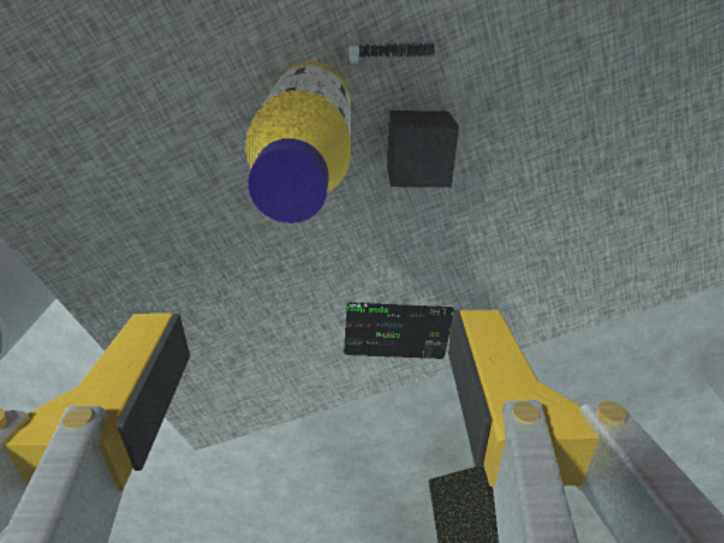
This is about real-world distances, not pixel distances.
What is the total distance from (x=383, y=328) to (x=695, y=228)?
242 millimetres

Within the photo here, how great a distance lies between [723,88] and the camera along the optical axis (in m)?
0.307

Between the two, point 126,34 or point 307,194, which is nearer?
point 307,194

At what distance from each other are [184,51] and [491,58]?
0.183 metres

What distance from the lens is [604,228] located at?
0.357 metres

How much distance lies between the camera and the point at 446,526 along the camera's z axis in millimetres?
1468

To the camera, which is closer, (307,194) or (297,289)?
(307,194)

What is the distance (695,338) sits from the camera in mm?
1329

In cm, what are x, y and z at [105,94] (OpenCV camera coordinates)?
(-15.8, -10.9, 30.2)

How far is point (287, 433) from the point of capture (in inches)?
58.78

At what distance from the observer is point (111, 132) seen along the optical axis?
1.031 feet

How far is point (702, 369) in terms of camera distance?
1389 mm

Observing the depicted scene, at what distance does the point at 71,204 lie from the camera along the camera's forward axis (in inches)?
13.36

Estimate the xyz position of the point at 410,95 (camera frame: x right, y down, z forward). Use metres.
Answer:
(0.030, -0.110, 0.306)

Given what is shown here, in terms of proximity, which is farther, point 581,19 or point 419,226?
point 419,226

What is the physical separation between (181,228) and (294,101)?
17.8cm

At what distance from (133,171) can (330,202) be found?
13.2cm

